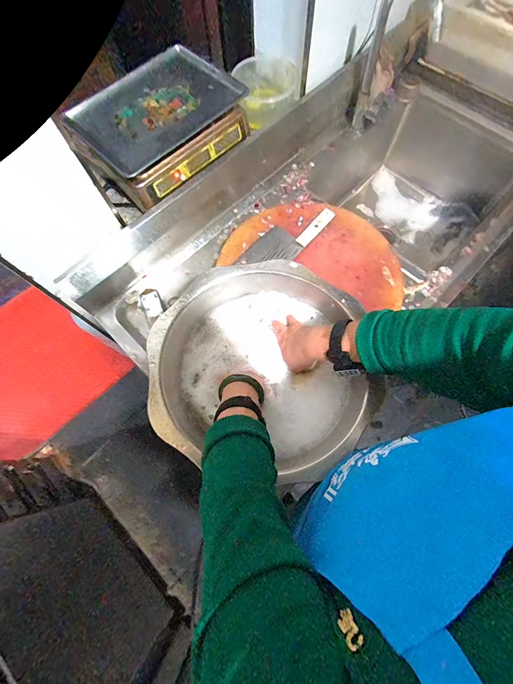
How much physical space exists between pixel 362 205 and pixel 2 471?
1593 mm

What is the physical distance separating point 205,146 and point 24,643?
1.078 meters

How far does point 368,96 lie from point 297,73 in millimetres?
209

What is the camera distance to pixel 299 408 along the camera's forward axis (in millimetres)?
514

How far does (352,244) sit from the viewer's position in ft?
2.280

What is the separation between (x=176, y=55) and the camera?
2.270 feet

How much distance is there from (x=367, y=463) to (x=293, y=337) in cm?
26.5

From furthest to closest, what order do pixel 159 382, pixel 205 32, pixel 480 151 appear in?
pixel 480 151, pixel 205 32, pixel 159 382

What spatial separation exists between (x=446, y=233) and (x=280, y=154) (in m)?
0.632

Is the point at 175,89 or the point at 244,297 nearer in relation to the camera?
the point at 244,297

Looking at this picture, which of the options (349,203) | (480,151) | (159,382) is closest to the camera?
(159,382)

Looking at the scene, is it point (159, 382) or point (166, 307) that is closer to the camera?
point (159, 382)

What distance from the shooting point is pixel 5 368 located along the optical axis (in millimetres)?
1773

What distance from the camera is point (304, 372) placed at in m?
0.545

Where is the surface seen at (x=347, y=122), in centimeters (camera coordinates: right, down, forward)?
(26.3, -63.5, 85.8)

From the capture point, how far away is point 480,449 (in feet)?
0.707

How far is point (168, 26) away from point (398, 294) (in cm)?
97.3

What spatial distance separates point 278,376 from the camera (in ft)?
1.805

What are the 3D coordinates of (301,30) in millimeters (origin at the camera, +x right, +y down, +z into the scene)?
(101, -702, 668)

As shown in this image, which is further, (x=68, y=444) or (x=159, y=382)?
(x=68, y=444)

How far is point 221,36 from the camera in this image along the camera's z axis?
0.798 meters

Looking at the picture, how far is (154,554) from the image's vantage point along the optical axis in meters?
1.204

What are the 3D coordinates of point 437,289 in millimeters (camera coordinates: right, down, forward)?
(419, -121, 686)
